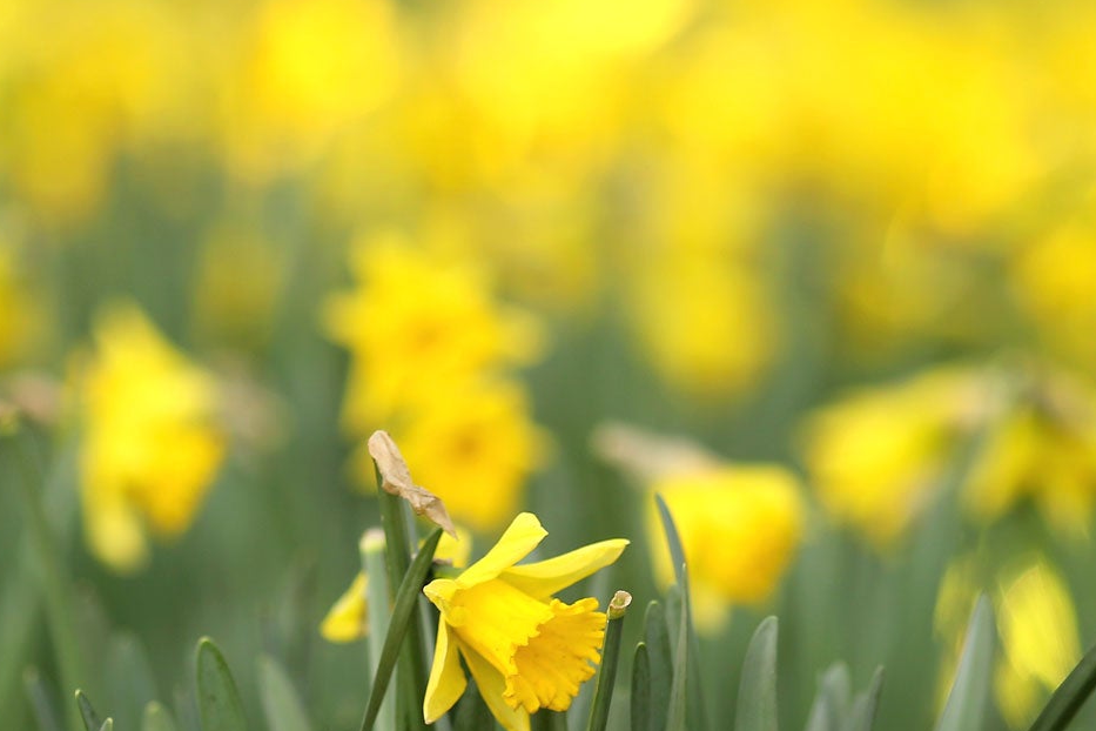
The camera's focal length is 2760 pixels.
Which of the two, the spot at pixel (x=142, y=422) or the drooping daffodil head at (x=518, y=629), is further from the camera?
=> The spot at pixel (x=142, y=422).
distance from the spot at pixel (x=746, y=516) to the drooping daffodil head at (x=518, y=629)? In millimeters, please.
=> 232 mm.
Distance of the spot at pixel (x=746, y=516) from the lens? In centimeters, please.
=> 84.4 cm.
